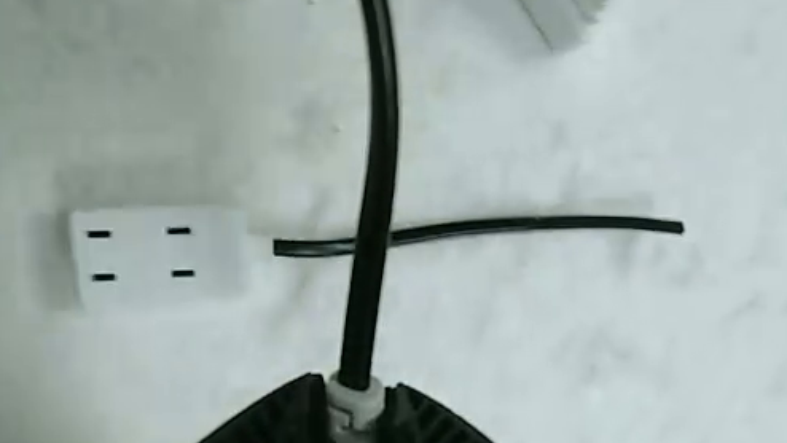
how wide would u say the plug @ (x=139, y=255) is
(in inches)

Close to 1.1 in.

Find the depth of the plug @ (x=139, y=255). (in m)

Maybe 0.211 m.

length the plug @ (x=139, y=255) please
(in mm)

It comes to about 50 mm.

